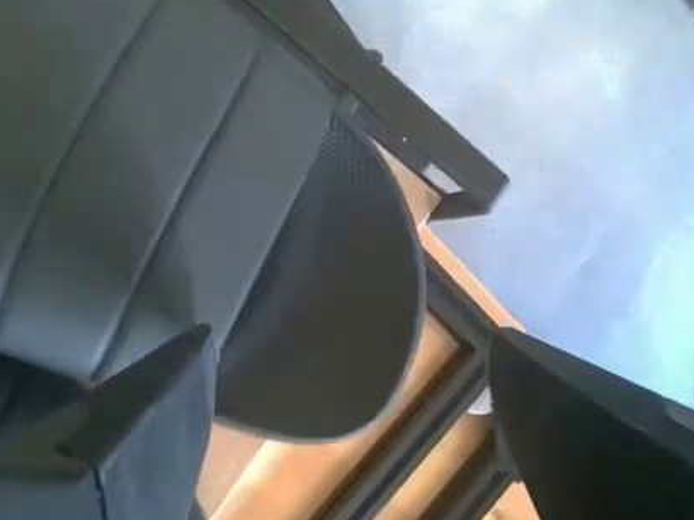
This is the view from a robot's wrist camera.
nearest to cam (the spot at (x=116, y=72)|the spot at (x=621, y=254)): The spot at (x=116, y=72)
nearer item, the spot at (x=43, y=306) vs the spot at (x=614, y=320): The spot at (x=43, y=306)
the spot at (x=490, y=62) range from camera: 125.6 centimetres
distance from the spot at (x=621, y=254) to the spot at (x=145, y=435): 144.7 centimetres
